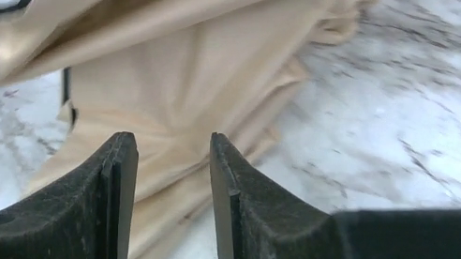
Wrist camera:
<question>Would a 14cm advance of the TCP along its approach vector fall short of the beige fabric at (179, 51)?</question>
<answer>Nope</answer>
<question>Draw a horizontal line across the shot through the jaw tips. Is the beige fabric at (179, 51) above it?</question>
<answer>Yep</answer>
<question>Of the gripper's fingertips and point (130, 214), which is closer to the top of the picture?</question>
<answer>The gripper's fingertips</answer>
